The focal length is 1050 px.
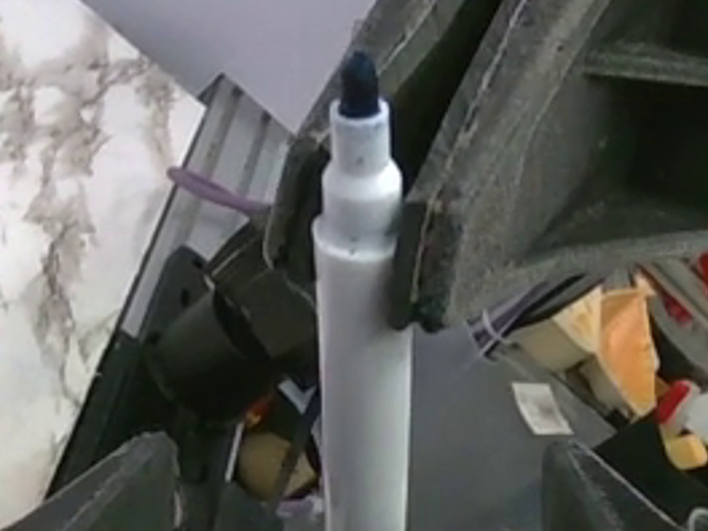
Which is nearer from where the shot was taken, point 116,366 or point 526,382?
point 116,366

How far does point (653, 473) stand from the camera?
0.776 m

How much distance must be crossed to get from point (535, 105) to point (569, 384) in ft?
2.919

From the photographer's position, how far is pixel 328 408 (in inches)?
4.24

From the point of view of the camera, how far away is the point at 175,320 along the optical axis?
568 mm

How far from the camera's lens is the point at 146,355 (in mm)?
565

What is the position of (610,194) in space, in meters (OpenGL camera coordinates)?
(0.036, 0.010, -0.145)

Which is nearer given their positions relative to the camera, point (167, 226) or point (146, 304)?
point (146, 304)

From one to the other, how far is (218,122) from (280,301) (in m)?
0.320

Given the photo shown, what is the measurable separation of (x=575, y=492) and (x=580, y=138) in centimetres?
4.1

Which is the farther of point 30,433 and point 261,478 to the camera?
point 261,478

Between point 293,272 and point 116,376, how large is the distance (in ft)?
1.532

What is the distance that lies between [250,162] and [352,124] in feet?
2.308

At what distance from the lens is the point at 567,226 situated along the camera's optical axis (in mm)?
130

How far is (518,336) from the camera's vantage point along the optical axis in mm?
907

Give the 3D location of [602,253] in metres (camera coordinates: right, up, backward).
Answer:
(0.031, 0.001, -0.131)

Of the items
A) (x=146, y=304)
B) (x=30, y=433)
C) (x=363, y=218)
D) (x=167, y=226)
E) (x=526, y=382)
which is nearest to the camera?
(x=363, y=218)

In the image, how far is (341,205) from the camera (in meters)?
0.090

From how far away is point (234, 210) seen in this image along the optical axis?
724mm

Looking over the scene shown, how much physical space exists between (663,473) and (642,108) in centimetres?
67.7

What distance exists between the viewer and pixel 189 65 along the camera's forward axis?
809 mm

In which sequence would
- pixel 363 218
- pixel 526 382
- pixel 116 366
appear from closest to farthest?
pixel 363 218 < pixel 116 366 < pixel 526 382

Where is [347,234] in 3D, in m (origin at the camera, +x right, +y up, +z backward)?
(-0.001, 0.003, -0.092)
